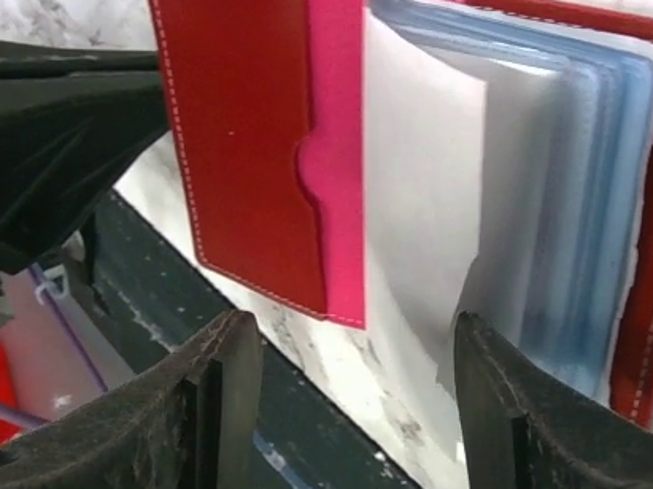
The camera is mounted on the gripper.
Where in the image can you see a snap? no snap in view
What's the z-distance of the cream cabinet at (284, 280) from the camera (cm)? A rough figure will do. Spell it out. cream cabinet not found
